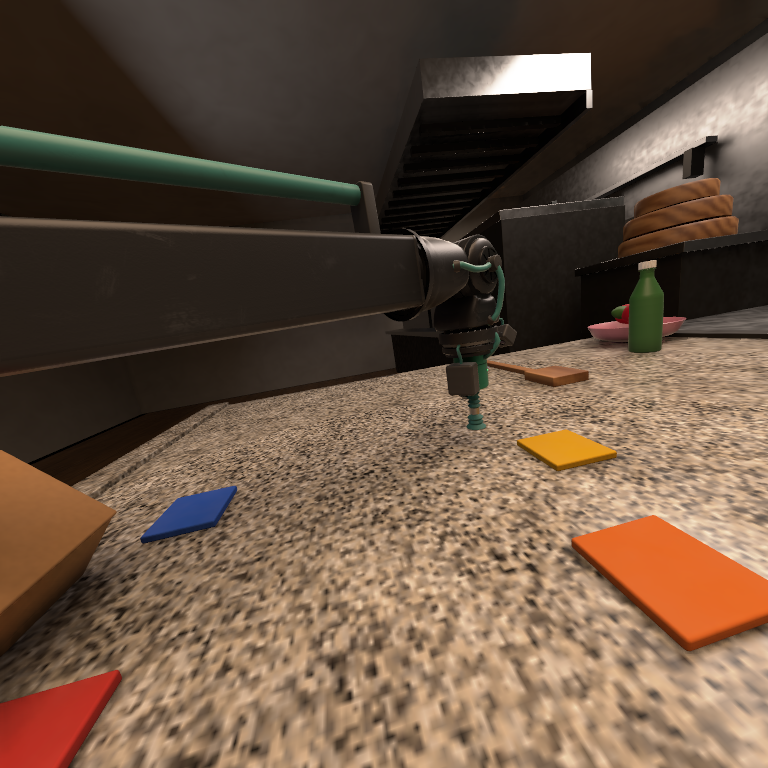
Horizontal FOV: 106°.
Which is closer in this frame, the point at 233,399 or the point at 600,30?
the point at 600,30

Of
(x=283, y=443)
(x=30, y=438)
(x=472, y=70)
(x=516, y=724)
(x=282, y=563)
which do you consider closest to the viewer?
(x=516, y=724)

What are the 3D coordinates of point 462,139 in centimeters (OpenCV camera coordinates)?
(69.1, -215.3, 251.5)

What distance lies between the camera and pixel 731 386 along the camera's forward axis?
17.09 inches

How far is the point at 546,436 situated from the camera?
0.354 meters

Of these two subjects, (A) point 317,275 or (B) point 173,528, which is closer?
(A) point 317,275

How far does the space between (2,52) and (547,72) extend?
4.058m

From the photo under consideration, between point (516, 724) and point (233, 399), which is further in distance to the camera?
point (233, 399)

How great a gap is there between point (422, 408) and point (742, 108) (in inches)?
179.93

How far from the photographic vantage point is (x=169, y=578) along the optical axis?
0.234 meters

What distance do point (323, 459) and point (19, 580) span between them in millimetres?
270

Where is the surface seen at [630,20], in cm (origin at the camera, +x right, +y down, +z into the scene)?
(233.1, -343.8, 270.1)

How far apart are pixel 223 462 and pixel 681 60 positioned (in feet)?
19.898

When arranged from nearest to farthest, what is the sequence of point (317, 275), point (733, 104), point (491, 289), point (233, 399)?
point (317, 275), point (491, 289), point (733, 104), point (233, 399)

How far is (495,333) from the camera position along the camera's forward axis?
0.326 m

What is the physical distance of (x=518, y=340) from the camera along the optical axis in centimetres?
173.0

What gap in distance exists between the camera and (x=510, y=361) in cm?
88.1

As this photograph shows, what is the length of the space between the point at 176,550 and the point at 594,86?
18.746 ft

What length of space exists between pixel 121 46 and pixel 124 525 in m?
3.816

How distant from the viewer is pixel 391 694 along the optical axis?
0.139m

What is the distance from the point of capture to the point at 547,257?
1.666 metres

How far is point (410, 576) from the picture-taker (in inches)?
7.89

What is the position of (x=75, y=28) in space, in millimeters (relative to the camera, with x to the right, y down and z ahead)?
(-2233, -2573, 2067)
